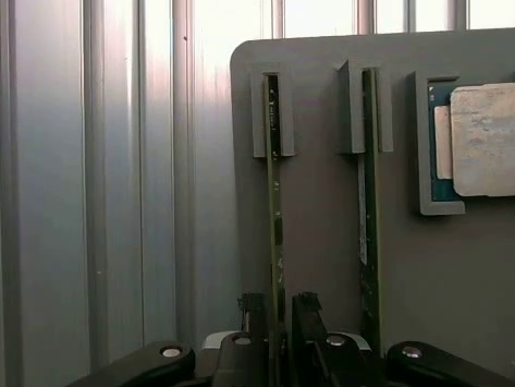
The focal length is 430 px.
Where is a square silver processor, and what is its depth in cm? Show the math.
Pixel: (505, 153)
Endpoints: (499, 84), (499, 195)
Size in pixels = 195 - 84 = 111 px
Real size: about 4.3 cm
Distance = focal length * real size / size in pixels = 430 * 4.3 / 111 = 16.7 cm
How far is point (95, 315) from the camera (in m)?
0.19
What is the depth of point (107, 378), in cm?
8.5
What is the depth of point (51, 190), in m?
0.19
